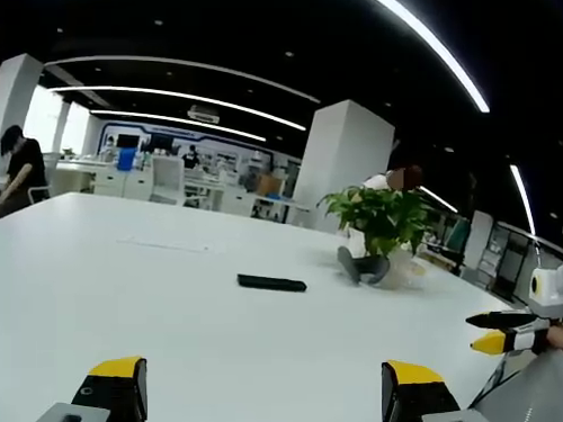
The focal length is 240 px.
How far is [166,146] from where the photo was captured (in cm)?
494.8

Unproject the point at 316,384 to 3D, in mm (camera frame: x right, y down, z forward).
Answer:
(45, 200, 223)

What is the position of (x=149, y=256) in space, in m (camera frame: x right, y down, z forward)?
(-0.286, 0.091, 0.452)

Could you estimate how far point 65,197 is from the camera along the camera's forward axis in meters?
0.72

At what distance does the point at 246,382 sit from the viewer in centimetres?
20.5

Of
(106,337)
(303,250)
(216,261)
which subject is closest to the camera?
(106,337)

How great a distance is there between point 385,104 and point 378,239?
3.06 metres

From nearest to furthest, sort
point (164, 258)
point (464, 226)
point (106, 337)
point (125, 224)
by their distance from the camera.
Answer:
point (106, 337), point (164, 258), point (125, 224), point (464, 226)

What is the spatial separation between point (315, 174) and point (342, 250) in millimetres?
2936

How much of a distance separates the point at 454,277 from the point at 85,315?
163.9 centimetres

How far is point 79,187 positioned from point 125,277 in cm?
277.8

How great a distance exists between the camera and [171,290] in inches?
13.66

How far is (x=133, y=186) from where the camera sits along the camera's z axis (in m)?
2.16

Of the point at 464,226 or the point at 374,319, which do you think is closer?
the point at 374,319

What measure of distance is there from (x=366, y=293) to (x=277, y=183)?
8.864 ft

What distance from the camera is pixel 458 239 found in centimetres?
140.2

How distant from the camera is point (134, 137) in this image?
4.44m

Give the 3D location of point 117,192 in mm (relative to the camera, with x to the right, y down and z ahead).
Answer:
(-1746, -255, 2122)

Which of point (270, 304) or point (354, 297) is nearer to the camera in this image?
point (270, 304)

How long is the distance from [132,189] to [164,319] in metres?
2.39

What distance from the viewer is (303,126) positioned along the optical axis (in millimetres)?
5217

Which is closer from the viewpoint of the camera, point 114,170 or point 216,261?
point 216,261

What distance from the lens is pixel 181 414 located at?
13.7cm
